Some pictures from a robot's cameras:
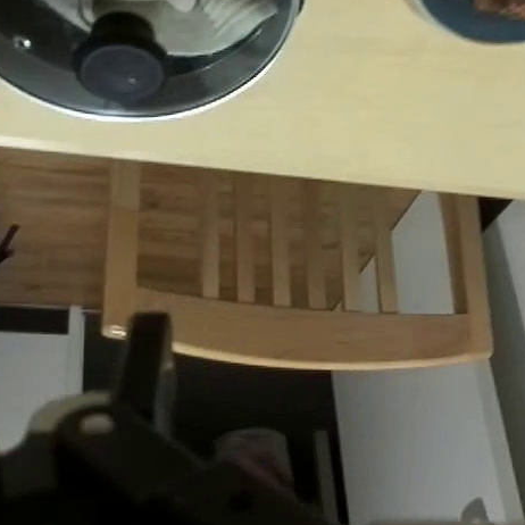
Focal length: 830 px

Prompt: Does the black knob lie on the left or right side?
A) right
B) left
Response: B

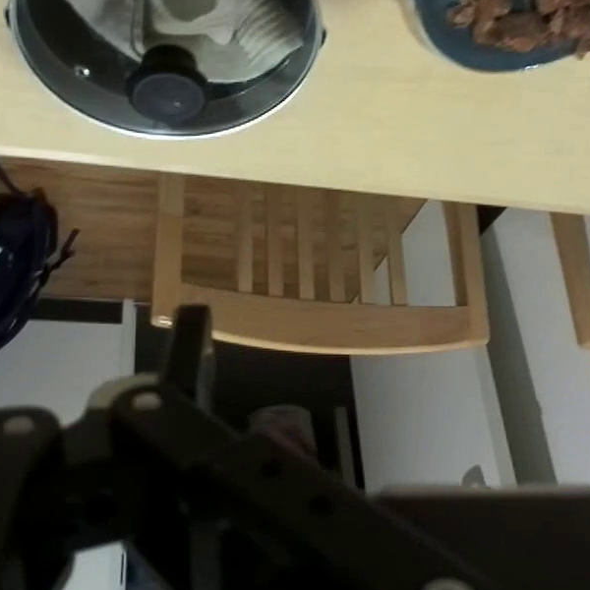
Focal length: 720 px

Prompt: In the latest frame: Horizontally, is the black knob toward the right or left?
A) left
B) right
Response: A

